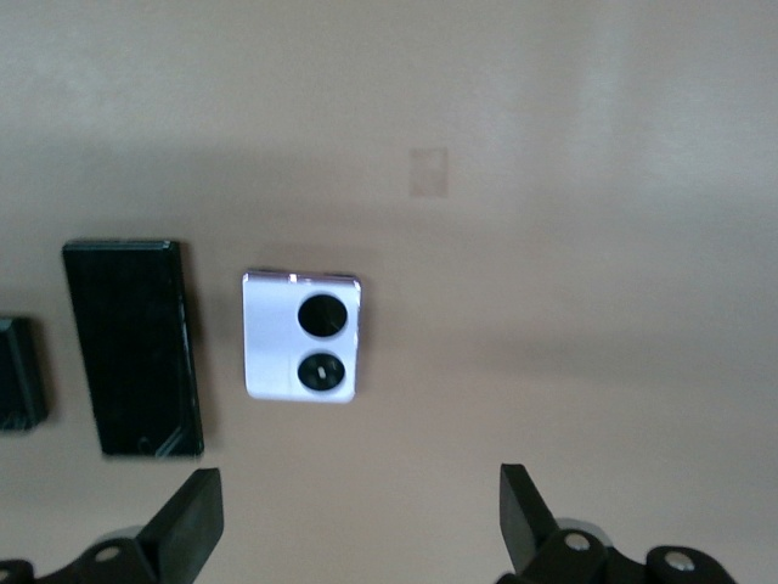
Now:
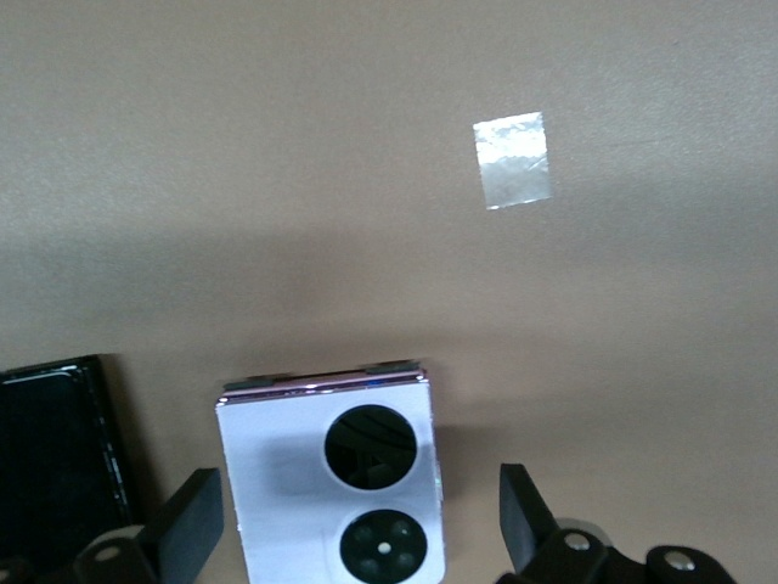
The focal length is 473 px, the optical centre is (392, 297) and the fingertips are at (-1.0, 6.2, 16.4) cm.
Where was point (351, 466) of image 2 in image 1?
[309, 323]
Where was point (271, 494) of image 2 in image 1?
[264, 332]
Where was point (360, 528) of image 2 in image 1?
[310, 359]
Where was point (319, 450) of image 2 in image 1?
[294, 312]
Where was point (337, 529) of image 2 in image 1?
[297, 357]
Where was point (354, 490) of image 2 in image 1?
[309, 337]
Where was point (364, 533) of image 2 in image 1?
[312, 362]
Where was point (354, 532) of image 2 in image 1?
[306, 360]
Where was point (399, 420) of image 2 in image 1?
[340, 304]
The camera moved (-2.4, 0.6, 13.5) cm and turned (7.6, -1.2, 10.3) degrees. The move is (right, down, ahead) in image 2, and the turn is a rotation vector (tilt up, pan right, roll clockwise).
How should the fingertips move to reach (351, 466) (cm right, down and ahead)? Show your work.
Match in image 1: (309, 323)
Lens distortion: small
Without the rotation = (309, 323) rotated by (-7.6, 1.2, -10.3) degrees = (329, 400)
Shift in y = 400 - 466 = -66 px
Pixels from centre = 400 - 297 = 103 px
Depth = (focal length · move down - pixels from centre · move ahead) / shift = (473 · 0.6 - 103 · 13.5) / (-66) = (283.8 - 1390.5) / (-66) = -1106.7 / (-66) = 16.8 cm
Right of the camera = (x - centre x) · depth / focal length = (351 - 392) · 16.8 / 473 = -1.5 cm
Down from the camera = (y - centre y) · depth / focal length = (466 - 297) · 16.8 / 473 = 6.0 cm
From the fingertips = (right, down, depth) - fingertips = (-1.5, 6.0, 16.8) - (-1.0, 6.2, 16.4) = (-0.5, -0.2, 0.4) cm
Between the fingers? yes
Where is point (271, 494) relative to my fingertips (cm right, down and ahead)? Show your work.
Match in image 1: (264, 332)
Lens distortion: small
Without the rotation = (264, 332) rotated by (-7.6, 1.2, -10.3) degrees = (286, 417)
Shift in y = 417 - 494 = -77 px
Pixels from centre = 417 - 297 = 120 px
Depth = (focal length · move down - pixels from centre · move ahead) / shift = (473 · 0.6 - 120 · 13.5) / (-77) = (283.8 - 1620) / (-77) = -1336.2 / (-77) = 17.4 cm
Right of the camera = (x - centre x) · depth / focal length = (271 - 392) · 17.4 / 473 = -4.5 cm
Down from the camera = (y - centre y) · depth / focal length = (494 - 297) · 17.4 / 473 = 7.2 cm
From the fingertips = (right, down, depth) - fingertips = (-4.5, 7.2, 17.4) - (-1.0, 6.2, 16.4) = (-3.5, 1.0, 1.0) cm
Between the fingers? maybe
